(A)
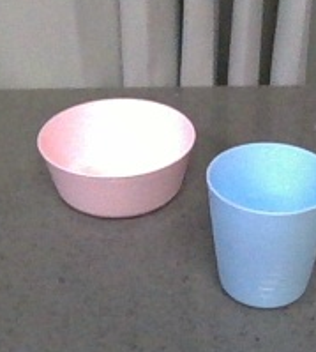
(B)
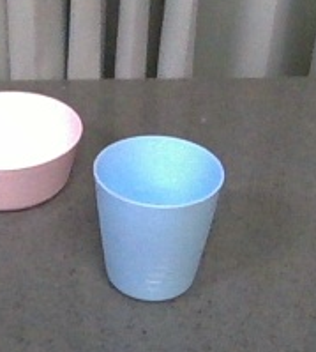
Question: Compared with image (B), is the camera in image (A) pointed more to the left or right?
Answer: left

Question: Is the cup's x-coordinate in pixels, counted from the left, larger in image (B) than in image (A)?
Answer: no

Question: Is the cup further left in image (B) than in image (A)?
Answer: yes

